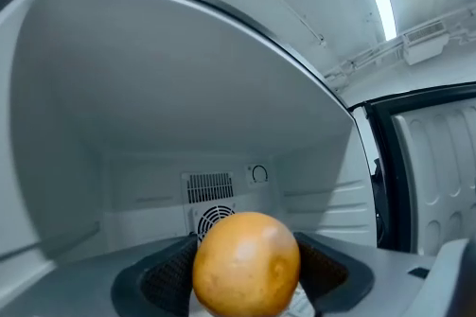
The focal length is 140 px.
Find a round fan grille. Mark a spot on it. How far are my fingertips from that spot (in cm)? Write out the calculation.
Where the fingertips would meet: pixel (256, 230), depth ≈ 11.0 cm
Round fan grille: pixel (215, 213), depth ≈ 23.7 cm
Forward = object depth - fingertip depth = 23.7 - 11.0 = 12.7 cm
Right of the fingertips ≈ -6.3 cm
Down from the fingertips ≈ 3.1 cm
Distance = √(forward² + right² + down²) = √(12.7² + (-6.3)² + 3.1²) = 14.5 cm
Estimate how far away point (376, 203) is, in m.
0.199
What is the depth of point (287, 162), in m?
0.334
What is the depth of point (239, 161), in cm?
31.0
